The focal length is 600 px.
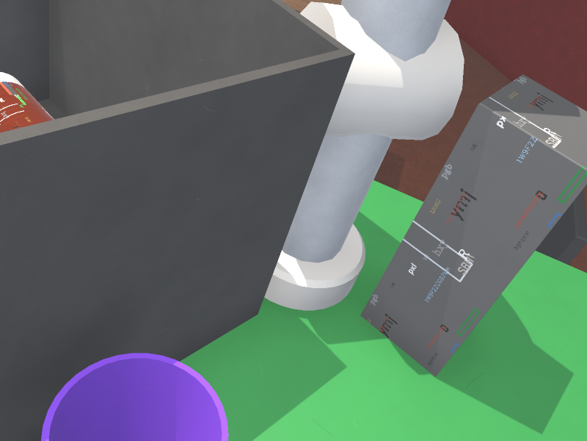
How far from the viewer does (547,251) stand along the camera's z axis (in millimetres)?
1760

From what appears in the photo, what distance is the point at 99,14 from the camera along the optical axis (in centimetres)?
45.3

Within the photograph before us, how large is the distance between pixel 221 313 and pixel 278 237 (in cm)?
6.6

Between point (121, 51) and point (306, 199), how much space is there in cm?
17.9

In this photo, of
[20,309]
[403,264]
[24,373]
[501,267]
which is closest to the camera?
[20,309]

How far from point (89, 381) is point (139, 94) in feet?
0.785

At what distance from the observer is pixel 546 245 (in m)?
1.787

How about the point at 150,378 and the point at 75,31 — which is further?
the point at 75,31

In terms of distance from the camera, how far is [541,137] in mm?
334

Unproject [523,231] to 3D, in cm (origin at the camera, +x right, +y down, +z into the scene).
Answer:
(13.7, 0.6, 36.0)

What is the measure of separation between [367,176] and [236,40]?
0.125 meters

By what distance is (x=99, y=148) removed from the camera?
223 millimetres

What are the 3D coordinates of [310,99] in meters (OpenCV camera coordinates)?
(0.008, -0.061, 0.306)

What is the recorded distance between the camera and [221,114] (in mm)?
262

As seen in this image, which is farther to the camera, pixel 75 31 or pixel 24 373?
pixel 75 31

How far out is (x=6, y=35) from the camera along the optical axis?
19.43 inches

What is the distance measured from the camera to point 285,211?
370 millimetres
